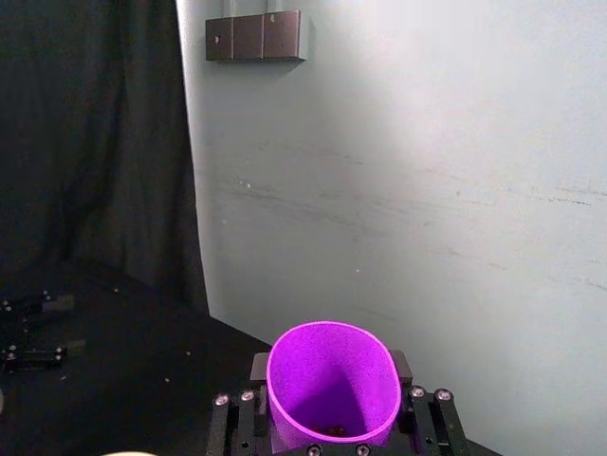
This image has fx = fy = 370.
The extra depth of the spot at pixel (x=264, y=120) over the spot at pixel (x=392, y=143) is 15.4 cm.
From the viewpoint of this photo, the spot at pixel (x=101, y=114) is 84.9 cm away.
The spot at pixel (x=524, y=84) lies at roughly 58.8 cm from the camera.
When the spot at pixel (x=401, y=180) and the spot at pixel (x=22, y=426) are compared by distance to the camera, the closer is the spot at pixel (x=22, y=426).
